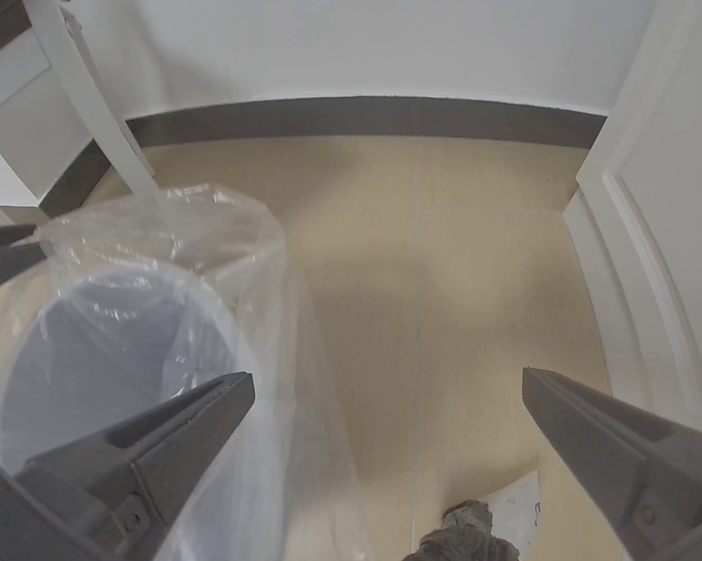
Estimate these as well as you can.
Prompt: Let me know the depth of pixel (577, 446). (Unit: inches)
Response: 2.4 in

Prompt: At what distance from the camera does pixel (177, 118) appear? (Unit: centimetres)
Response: 56.9 cm

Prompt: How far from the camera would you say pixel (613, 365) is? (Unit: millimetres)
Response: 291 mm

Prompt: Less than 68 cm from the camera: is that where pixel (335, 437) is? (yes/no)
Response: Yes

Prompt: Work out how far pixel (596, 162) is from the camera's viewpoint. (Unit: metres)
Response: 0.290 m

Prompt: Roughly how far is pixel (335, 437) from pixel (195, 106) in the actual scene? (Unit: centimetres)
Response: 68.6 cm

